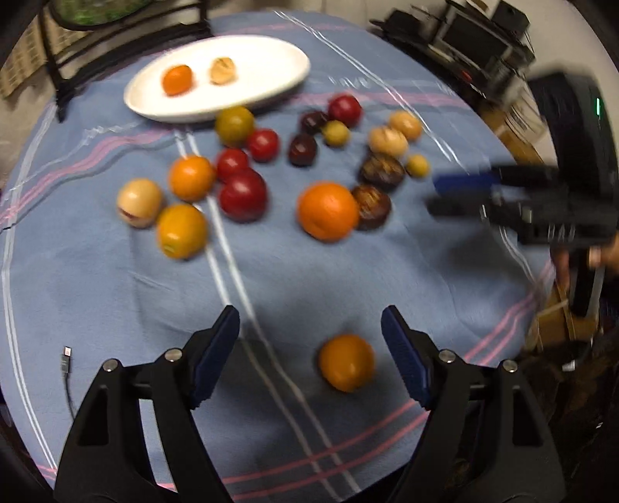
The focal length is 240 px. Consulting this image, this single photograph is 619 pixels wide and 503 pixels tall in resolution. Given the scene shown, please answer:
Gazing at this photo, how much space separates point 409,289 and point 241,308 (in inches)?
5.07

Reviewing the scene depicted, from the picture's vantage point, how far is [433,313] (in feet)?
0.562

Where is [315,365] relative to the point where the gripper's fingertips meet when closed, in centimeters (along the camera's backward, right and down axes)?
(-1.5, 0.5, 4.6)

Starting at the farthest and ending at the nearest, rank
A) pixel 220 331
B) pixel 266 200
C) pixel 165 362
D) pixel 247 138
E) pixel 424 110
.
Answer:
pixel 424 110 → pixel 247 138 → pixel 266 200 → pixel 220 331 → pixel 165 362

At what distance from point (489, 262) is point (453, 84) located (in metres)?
1.008

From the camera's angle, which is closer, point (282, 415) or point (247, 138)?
point (282, 415)

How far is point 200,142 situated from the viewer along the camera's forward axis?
0.689ft

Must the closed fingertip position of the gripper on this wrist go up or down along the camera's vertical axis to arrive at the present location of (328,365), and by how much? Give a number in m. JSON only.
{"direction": "down", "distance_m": 0.037}

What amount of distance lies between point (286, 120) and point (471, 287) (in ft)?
0.849

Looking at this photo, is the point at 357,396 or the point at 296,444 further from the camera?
the point at 357,396

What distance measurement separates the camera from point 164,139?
0.204 meters

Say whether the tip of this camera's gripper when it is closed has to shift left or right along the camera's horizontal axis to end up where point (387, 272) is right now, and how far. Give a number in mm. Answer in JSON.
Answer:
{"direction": "right", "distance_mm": 63}

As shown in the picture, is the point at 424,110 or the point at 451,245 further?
the point at 424,110

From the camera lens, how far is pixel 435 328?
16.6 cm

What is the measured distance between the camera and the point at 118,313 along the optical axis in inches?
5.21

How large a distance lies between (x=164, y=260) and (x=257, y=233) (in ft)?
0.251

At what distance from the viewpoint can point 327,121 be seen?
225mm

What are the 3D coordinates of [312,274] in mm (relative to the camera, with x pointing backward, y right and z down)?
(-172, 2, 21)

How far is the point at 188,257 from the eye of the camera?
6.36 inches

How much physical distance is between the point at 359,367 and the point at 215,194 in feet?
0.561

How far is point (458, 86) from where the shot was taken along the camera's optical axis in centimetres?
71.3

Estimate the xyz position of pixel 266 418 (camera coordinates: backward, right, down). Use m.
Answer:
(-0.124, -0.028, 0.114)

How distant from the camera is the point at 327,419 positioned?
0.420ft

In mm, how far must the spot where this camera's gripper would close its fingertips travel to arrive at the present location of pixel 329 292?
41

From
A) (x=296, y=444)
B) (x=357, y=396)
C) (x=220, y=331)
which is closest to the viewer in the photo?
(x=220, y=331)

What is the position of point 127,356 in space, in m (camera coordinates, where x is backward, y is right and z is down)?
(-0.122, -0.133, 0.082)

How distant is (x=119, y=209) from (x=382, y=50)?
1.856 feet
